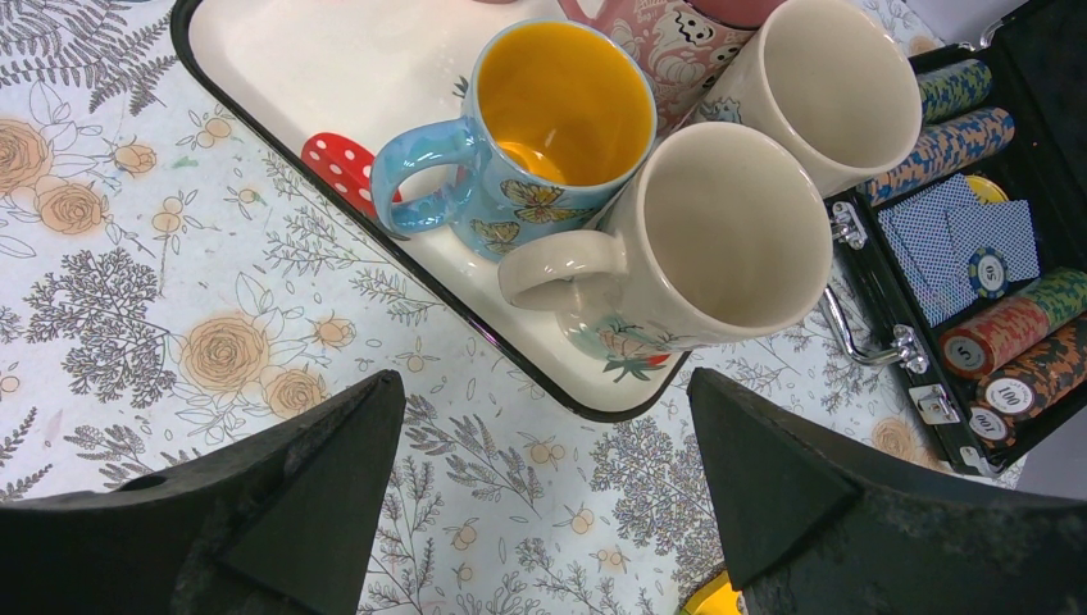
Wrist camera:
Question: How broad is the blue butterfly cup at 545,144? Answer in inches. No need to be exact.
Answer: around 3in

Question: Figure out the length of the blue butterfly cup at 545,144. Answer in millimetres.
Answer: around 128mm

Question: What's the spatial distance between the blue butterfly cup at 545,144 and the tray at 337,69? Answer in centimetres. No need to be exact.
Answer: around 13cm

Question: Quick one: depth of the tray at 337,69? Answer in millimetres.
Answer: around 333mm

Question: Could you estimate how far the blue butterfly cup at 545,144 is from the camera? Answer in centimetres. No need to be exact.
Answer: around 34cm

